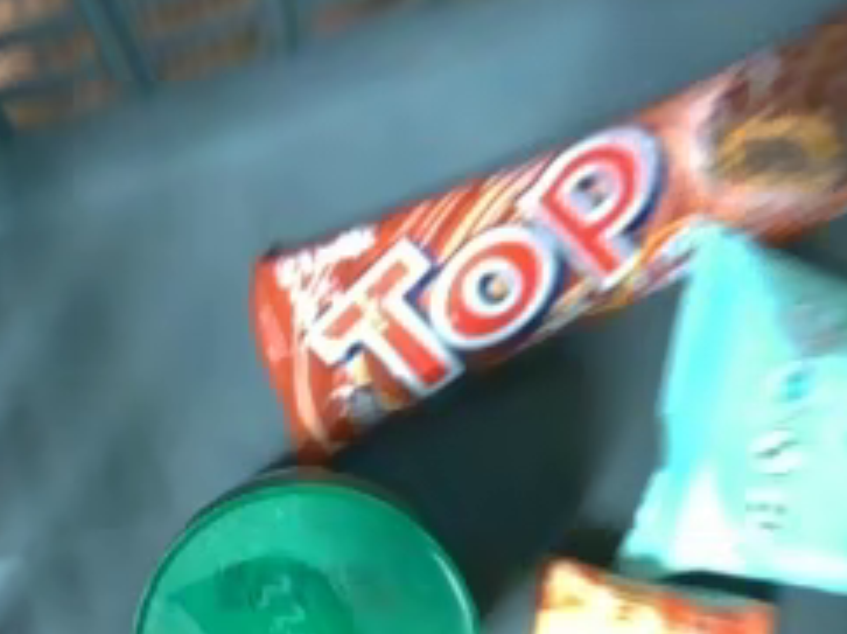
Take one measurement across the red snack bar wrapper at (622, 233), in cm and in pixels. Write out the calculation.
Real size ≈ 3.9 cm
Edges: (583, 140), (647, 292)
Apparent size = √((647 − 583)² + (292 − 140)²) = 165 px
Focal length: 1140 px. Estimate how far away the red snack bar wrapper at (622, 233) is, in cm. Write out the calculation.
Distance = focal length × real size / apparent size = 1140 × 3.9 / 165 = 26.9 cm
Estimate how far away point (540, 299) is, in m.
0.27
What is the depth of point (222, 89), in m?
0.28
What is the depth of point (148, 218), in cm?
29.0
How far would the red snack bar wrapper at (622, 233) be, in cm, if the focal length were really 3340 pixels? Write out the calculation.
Distance = focal length × real size / apparent size = 3340 × 3.9 / 165 = 78.9 cm
